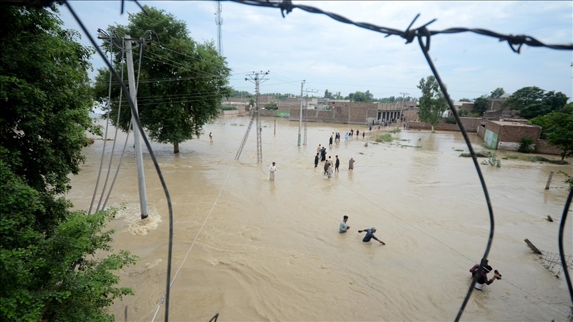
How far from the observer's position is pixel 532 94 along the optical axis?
4647cm

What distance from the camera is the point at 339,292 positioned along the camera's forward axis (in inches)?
259

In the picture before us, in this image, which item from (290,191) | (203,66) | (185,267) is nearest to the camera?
(185,267)

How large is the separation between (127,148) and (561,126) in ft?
101

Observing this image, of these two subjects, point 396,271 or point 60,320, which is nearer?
point 60,320

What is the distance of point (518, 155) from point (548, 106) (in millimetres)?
27275

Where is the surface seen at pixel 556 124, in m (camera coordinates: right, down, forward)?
(16.01, -2.14, 16.38)

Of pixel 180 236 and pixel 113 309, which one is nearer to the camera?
pixel 113 309

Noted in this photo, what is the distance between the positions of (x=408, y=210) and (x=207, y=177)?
10924mm

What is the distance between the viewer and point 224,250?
8219 millimetres

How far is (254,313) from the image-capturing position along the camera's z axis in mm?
5922

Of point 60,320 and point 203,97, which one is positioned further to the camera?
point 203,97

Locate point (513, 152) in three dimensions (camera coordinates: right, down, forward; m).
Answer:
(22.28, -0.81, 27.11)

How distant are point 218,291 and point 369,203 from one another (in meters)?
8.20

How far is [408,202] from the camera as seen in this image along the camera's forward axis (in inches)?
504

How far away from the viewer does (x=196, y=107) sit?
20.2 meters

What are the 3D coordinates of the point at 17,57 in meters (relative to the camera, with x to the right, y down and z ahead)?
(-4.28, -1.64, 4.39)

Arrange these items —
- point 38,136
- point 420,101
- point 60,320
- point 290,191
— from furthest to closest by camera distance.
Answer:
point 420,101 > point 290,191 > point 38,136 > point 60,320

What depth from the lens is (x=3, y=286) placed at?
126 inches

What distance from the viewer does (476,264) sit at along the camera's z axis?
7.55 metres

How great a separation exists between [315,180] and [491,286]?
9929 millimetres

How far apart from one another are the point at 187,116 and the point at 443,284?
18.5m

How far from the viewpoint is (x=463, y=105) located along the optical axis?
64875 mm
